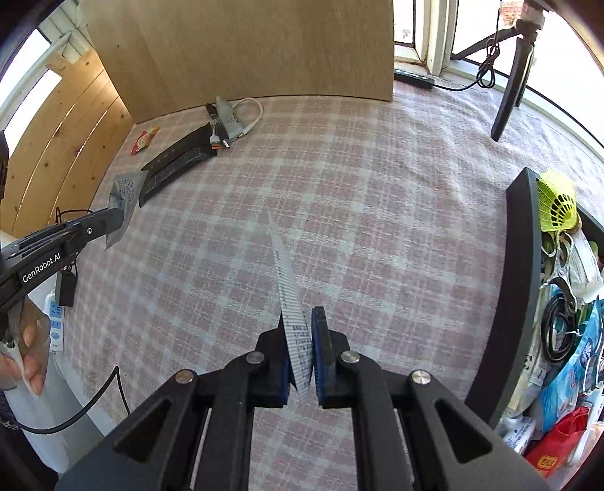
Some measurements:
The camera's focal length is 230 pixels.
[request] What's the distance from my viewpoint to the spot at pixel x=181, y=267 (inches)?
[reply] 9 inches
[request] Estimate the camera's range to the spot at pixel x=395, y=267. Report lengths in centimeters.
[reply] 18 centimeters
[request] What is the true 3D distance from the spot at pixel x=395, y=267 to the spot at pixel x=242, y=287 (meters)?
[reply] 0.14 meters
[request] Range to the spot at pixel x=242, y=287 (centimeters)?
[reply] 21 centimeters
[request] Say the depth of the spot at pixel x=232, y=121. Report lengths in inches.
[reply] 11 inches
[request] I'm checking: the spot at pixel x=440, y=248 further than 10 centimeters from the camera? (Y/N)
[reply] Y
